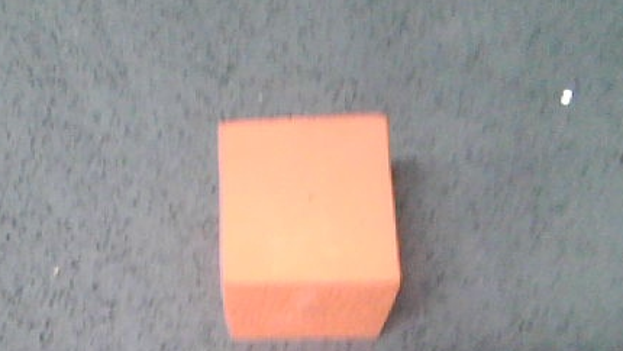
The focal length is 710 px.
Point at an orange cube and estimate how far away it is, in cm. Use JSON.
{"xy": [309, 241], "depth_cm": 23.7}
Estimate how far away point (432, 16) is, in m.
0.35
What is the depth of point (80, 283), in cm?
30.2
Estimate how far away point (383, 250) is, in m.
0.23
